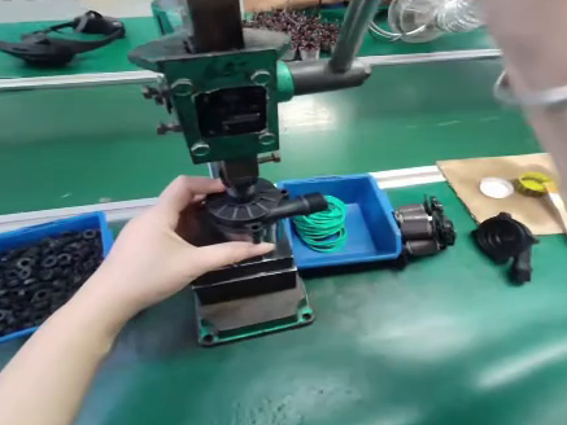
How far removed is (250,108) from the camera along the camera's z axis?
0.212 meters

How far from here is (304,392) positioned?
40.8 cm

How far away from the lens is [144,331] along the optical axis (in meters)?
0.454

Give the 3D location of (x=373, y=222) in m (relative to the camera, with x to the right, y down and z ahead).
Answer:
(0.108, 0.013, 0.492)

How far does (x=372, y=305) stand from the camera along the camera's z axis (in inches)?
17.95

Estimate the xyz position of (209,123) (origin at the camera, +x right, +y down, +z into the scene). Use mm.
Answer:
(-40, -64, 214)

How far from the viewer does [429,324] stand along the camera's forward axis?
43.8cm

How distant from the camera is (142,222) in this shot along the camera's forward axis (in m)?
0.301

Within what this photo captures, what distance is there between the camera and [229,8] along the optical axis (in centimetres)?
15.5

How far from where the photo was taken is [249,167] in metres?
0.270

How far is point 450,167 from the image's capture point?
58.2 cm

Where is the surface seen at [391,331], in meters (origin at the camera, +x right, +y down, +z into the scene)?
(0.108, 0.149, 0.436)
